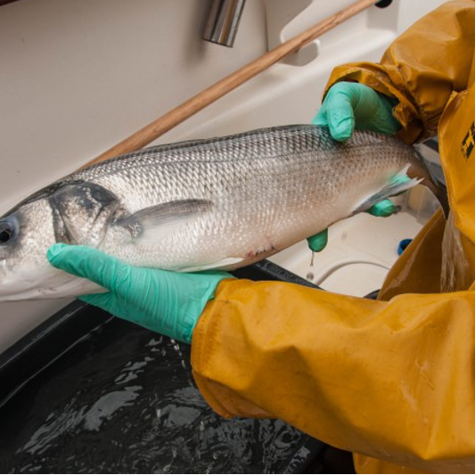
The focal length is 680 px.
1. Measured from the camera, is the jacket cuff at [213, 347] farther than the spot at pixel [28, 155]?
No
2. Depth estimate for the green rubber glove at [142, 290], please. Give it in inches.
25.4
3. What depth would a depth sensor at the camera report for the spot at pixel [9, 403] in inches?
37.0
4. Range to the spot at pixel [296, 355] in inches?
22.1
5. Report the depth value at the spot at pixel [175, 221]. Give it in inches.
27.0
